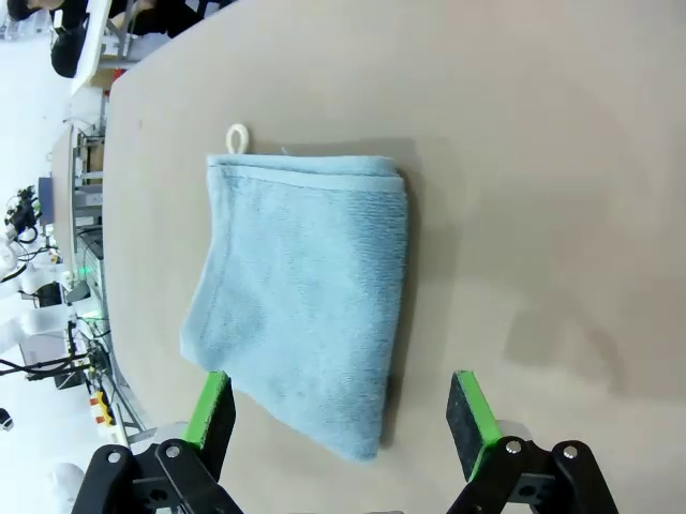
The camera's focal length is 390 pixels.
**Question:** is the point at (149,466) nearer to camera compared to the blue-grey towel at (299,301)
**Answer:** Yes

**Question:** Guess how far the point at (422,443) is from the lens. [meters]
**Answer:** 0.198 meters

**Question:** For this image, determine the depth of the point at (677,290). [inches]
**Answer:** 4.2 inches

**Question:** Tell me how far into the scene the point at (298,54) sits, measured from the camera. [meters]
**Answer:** 0.234 meters

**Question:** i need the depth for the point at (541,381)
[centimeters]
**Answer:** 15.0 centimeters

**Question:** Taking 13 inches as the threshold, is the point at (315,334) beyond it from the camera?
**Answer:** No

